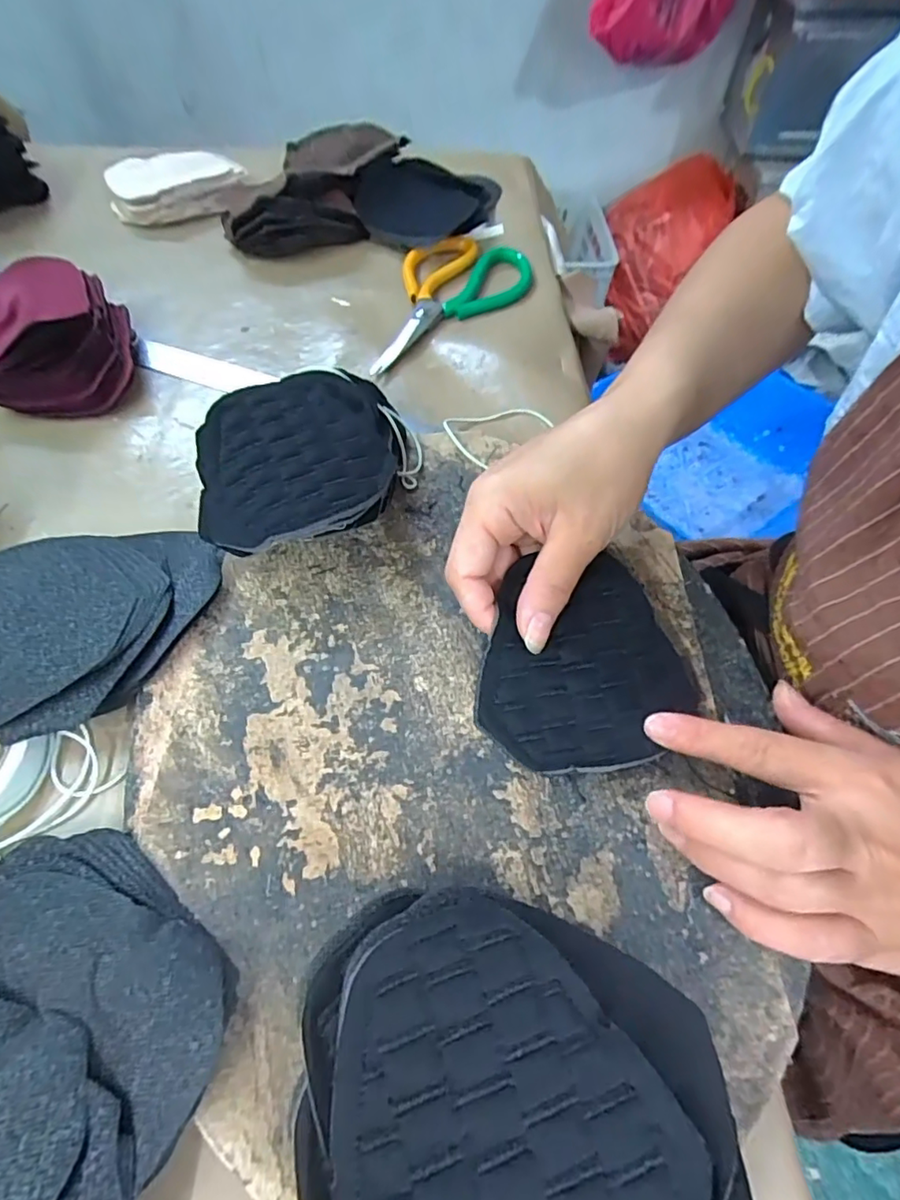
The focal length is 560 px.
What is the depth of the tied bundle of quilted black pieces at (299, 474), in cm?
31.0
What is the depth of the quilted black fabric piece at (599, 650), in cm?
25.7
